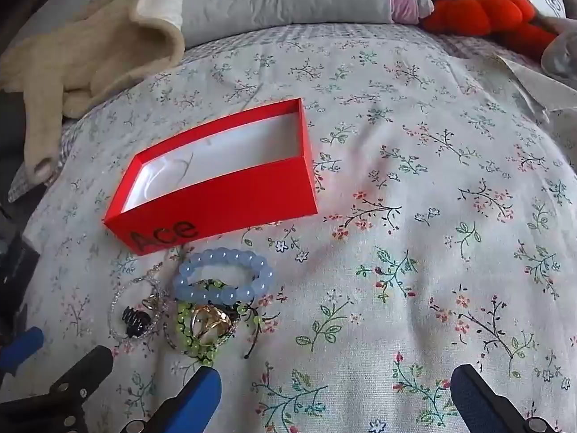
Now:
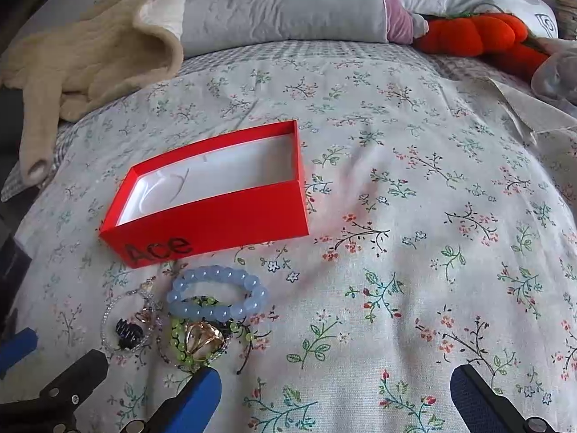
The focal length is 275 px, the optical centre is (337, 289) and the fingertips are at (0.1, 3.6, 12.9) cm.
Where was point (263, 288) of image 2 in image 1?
[271, 268]
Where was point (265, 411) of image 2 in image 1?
[273, 396]
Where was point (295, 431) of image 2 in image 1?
[305, 417]
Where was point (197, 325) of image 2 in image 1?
[203, 308]
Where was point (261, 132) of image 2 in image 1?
[265, 112]
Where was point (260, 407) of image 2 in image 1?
[268, 392]
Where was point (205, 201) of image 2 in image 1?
[209, 182]
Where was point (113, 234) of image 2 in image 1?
[118, 221]
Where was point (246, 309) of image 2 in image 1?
[253, 291]
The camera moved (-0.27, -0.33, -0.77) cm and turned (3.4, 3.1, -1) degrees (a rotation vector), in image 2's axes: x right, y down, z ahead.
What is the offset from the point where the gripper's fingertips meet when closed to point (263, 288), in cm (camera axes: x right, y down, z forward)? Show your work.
In image 1: (271, 268)
Lens distortion: small
With the camera's turn undone = (271, 268) rotated by (-3.4, -3.1, 1) degrees = (255, 283)
Parallax in x = 255 − 263 = -8 px, too small to triangulate
Estimated depth ≈ 19.4 cm
Right of the camera = (x − centre x) × depth / focal length = (263 − 337) × 19.4 / 275 = -5.2 cm
Down from the camera = (y − centre y) × depth / focal length = (288 − 289) × 19.4 / 275 = -0.1 cm
From the fingertips = (right, down, depth) − fingertips = (-5.2, -0.1, 19.4) − (0.1, 3.6, 12.9) = (-5.3, -3.7, 6.5) cm
Between the fingers? no
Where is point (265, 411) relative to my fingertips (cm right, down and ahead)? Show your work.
In image 1: (273, 396)
Lens distortion: too large to triangulate
Estimated depth ≈ 14.8 cm
Right of the camera ≈ -4.2 cm
Down from the camera ≈ 7.2 cm
From the fingertips = (right, down, depth) − fingertips = (-4.2, 7.2, 14.8) − (0.1, 3.6, 12.9) = (-4.3, 3.6, 1.9) cm
Between the fingers? no
